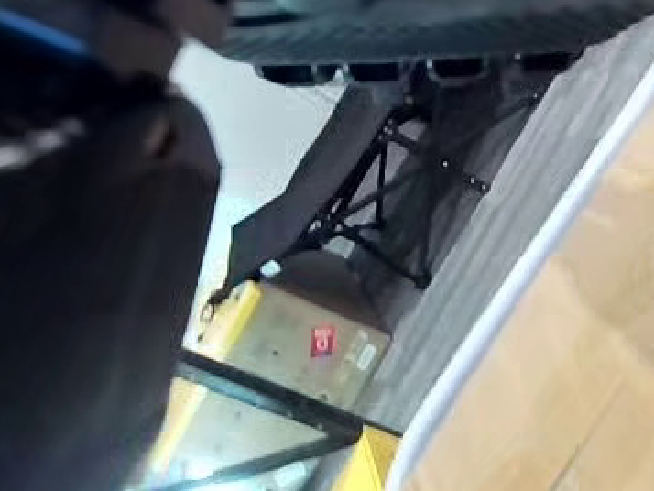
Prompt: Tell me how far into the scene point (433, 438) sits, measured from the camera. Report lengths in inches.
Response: 10.9in

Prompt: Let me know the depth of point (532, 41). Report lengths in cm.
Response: 6.8cm

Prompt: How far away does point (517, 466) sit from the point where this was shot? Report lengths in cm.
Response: 21.5cm

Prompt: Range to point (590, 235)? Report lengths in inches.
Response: 9.2in

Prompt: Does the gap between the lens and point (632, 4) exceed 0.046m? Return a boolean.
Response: true

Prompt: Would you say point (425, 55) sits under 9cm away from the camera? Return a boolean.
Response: true

